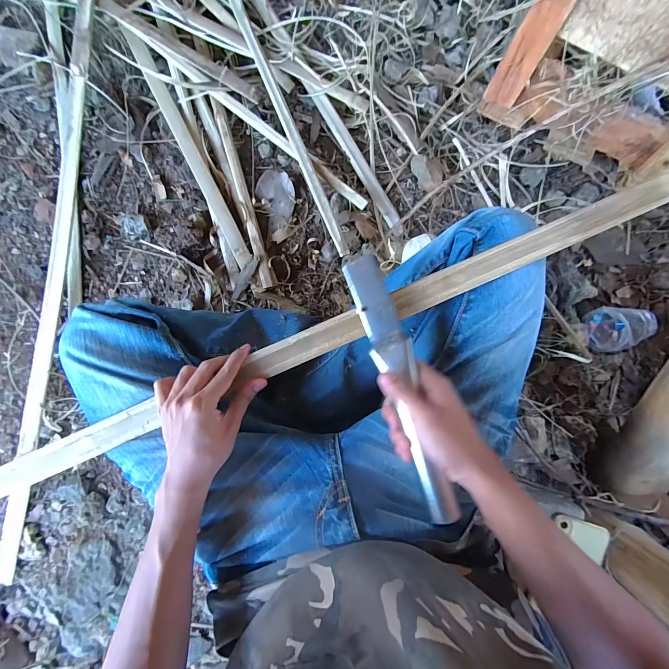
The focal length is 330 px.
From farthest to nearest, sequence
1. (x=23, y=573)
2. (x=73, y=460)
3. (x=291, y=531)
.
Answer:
(x=23, y=573), (x=73, y=460), (x=291, y=531)

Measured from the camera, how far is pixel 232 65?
59.5 cm

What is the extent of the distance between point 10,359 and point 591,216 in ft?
2.799

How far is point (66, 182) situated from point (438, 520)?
2.379ft

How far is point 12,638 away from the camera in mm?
541

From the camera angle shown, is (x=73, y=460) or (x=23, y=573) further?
(x=23, y=573)

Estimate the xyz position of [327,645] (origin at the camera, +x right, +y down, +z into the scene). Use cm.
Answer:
(-0.6, 24.8, 25.6)

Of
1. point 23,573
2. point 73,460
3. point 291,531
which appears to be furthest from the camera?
point 23,573

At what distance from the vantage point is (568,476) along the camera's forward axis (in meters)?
0.536

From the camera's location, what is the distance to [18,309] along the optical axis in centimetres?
56.0

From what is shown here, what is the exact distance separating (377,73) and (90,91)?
0.492 metres

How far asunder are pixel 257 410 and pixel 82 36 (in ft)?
2.145

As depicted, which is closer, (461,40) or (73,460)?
(73,460)

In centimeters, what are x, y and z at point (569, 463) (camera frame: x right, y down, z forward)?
(39.3, 21.6, 55.3)

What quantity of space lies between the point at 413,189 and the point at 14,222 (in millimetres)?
694

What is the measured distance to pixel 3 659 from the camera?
521mm

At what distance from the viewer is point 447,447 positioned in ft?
0.967

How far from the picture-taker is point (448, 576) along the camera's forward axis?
281mm

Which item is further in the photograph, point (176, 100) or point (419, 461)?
point (176, 100)

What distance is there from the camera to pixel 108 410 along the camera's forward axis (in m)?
0.366

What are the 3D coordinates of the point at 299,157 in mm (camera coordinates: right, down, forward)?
(-57, -288, 547)

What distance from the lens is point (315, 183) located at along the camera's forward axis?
1.788 ft

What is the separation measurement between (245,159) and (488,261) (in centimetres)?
45.7
